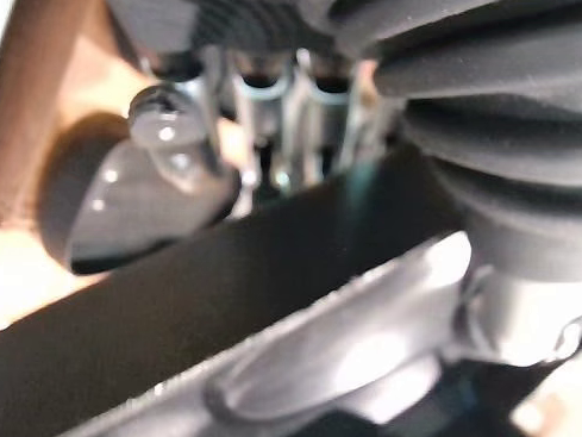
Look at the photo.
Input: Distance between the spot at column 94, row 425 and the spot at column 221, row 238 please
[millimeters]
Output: 52 millimeters
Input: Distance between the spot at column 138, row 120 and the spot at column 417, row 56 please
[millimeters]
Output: 69 millimeters
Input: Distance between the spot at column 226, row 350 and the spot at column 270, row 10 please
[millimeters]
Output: 73 millimeters
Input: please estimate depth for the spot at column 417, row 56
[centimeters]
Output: 6.5 centimeters
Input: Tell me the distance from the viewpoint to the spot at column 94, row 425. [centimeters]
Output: 7.3 centimeters
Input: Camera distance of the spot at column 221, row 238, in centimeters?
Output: 10.0 centimeters
